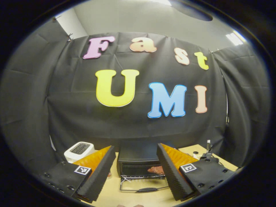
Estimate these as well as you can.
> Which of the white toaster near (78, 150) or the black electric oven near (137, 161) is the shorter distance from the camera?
The black electric oven.
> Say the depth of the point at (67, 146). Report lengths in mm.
619 mm.
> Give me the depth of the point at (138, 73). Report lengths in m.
0.715 m.
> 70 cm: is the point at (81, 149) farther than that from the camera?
No.
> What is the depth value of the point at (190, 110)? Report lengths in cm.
78.2 cm.
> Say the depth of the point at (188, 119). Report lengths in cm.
78.2 cm.
